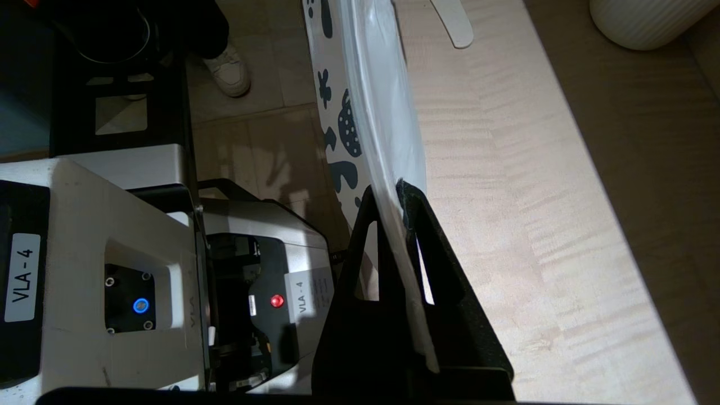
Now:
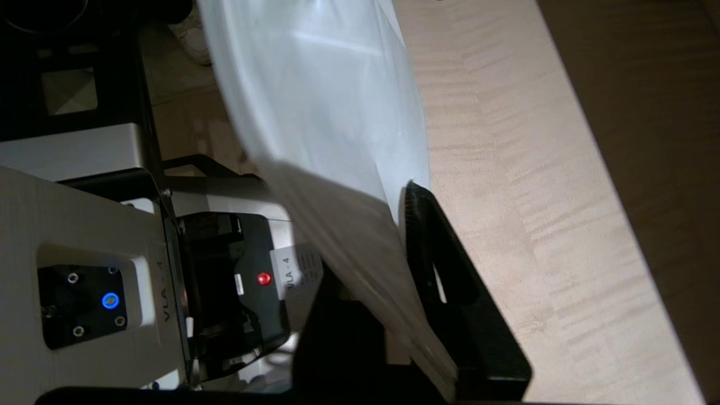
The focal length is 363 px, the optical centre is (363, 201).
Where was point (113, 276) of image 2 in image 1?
[145, 282]
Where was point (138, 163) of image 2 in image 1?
[178, 179]
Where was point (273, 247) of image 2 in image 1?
[288, 271]
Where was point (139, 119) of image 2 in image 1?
[183, 141]
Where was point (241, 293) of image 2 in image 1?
[253, 314]
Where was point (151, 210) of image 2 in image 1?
[186, 223]
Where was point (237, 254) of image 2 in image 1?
[251, 277]
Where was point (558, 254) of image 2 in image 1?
[564, 278]
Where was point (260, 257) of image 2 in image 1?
[274, 280]
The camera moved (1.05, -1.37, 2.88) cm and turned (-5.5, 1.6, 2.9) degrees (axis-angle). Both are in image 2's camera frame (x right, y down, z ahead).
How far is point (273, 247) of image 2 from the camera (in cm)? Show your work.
Same point in image 1: (288, 271)
Lens distortion: small
Without the rotation = (288, 271) rotated by (5.5, -1.6, -2.9) degrees = (281, 240)
Parallax in x = 281 − 273 = 8 px, too small to triangulate
Estimated depth ≈ 75.4 cm
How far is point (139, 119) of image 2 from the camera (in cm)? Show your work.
Same point in image 1: (183, 141)
Lens distortion: small
Without the rotation = (183, 141) rotated by (5.5, -1.6, -2.9) degrees = (163, 113)
Parallax in x = 163 − 139 = 24 px
Pixels from centre = 163 − 363 = -200 px
Depth = (focal length × move right − pixels from centre × move ahead) / parallax = (363 × 1.05 − (-200) × 2.88) / 24 = (381.15 − (-576)) / 24 = 957.15 / 24 = 39.9 cm
